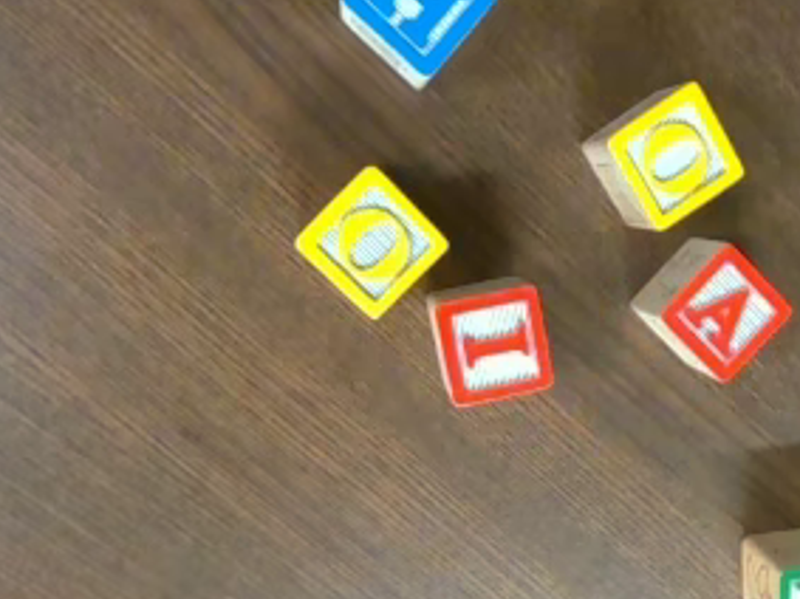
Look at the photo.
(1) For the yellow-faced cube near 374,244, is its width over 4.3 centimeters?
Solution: Nope.
